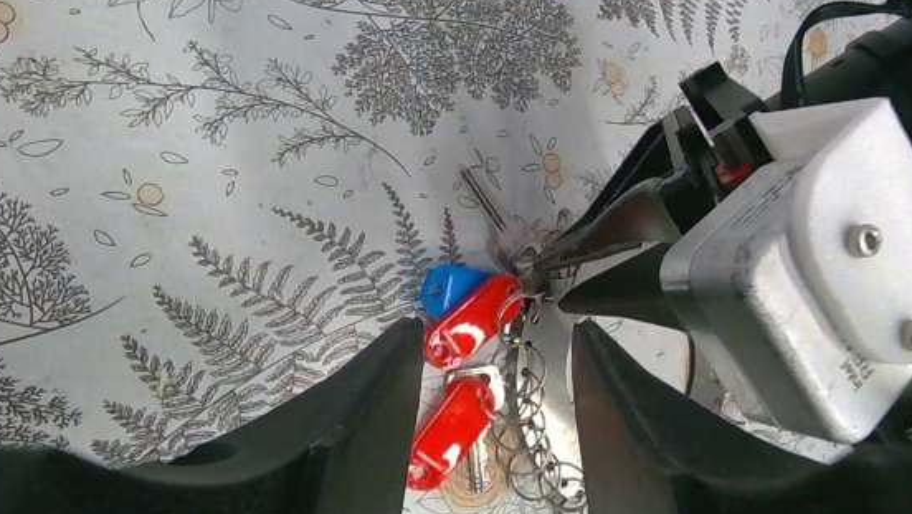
<question>Is the robot's gripper left of the blue key at [448, 285] in this frame?
A: Yes
B: No</question>
<answer>B: No</answer>
<question>Does the gripper overshoot the blue key at [448, 285] with its fingertips when it advances 4 cm in its pointing direction?
A: Yes
B: No</question>
<answer>B: No</answer>
